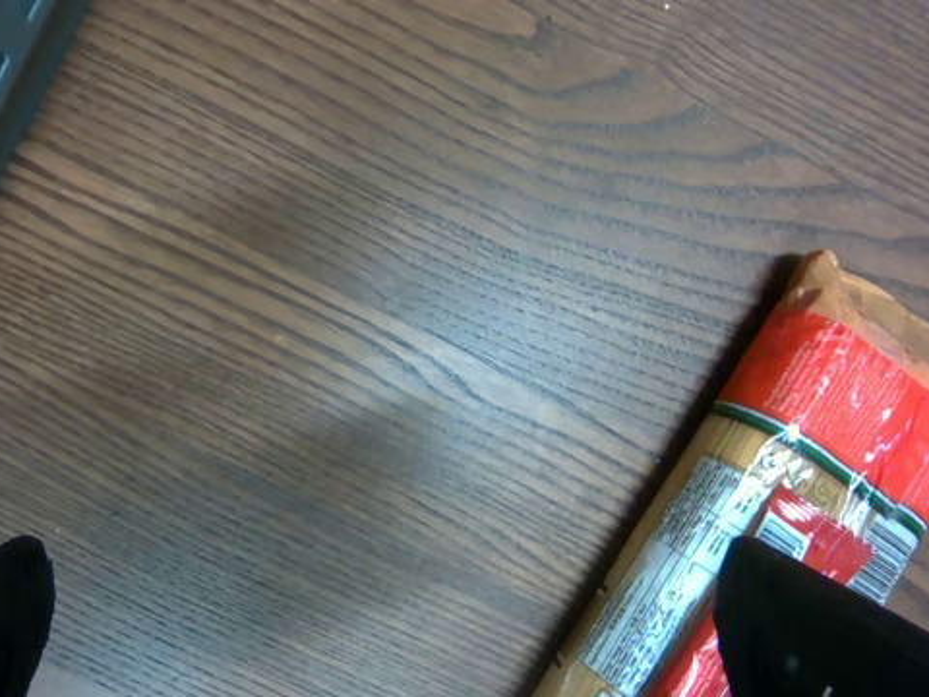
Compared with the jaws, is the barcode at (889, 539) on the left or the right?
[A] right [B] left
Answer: A
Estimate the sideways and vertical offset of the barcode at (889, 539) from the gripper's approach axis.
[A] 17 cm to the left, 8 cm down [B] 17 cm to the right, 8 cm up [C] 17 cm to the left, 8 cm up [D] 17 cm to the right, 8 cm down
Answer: D
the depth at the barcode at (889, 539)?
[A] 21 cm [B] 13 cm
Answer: A
